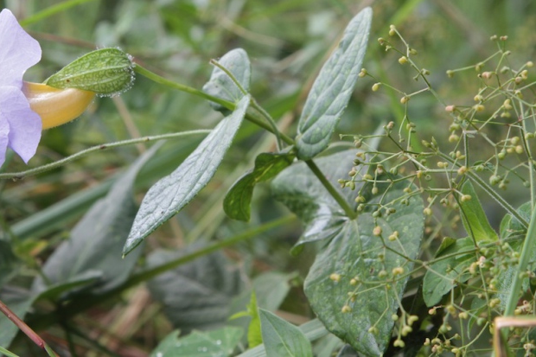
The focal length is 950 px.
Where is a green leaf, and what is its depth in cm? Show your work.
Pixel: (366, 272)
Opposite edges: (339, 336), (401, 193)
Span in the image = √((401 - 339)² + (336 - 193)²) = 156 px
True span ≈ 4.4 cm
Distance from the camera = focal length · true span / span in the image = 950 · 4.4 / 156 = 26.8 cm
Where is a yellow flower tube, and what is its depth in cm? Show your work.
Pixel: (56, 103)
Opposite edges: (25, 96), (87, 106)
Span in the image = √((87 - 25)² + (106 - 96)²) = 63 px
True span ≈ 1.9 cm
Distance from the camera = focal length · true span / span in the image = 950 · 1.9 / 63 = 28.7 cm
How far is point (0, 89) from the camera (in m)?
0.265
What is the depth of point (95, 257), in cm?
36.5
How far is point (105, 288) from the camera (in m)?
0.362
